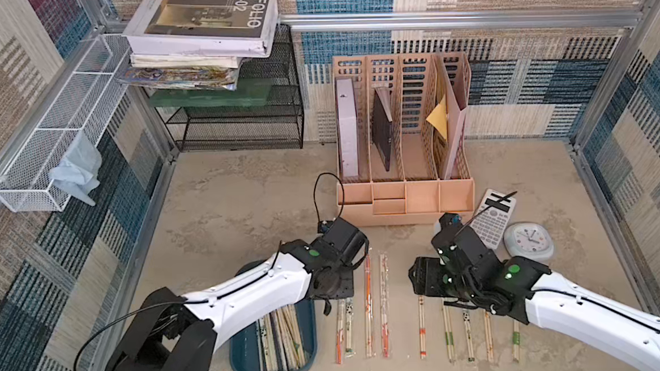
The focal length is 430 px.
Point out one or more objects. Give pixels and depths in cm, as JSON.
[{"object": "white folio book", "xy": [230, 25], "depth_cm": 84.7}, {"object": "white binder in organizer", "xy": [346, 103], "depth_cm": 103.9}, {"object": "green folder on rack", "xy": [249, 93], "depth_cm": 103.6}, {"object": "black notebook in organizer", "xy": [381, 105], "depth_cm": 107.0}, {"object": "stack of colourful magazines", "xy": [153, 72], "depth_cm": 84.0}, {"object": "yellow paper folder", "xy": [437, 118], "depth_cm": 91.5}]
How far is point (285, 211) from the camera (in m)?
1.098
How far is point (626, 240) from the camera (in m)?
1.073
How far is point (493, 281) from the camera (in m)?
0.597
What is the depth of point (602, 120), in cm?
117.0
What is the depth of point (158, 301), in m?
0.468
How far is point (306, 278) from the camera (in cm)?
60.2
